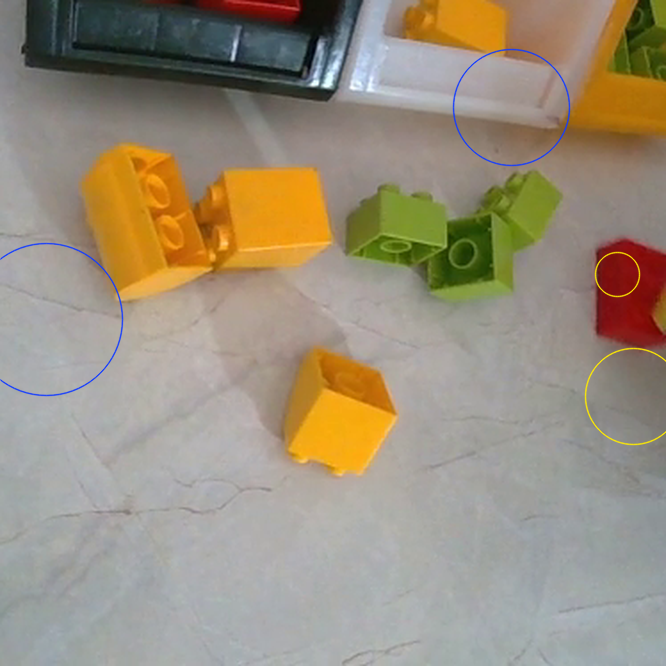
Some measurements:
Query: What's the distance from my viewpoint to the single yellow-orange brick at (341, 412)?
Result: Roughly 9.9 inches.
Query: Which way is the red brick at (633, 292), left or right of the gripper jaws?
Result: Right.
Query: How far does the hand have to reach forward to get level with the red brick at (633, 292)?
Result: Roughly 8.8 inches.
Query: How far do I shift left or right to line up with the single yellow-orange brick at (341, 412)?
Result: Right: 0.3 inches.
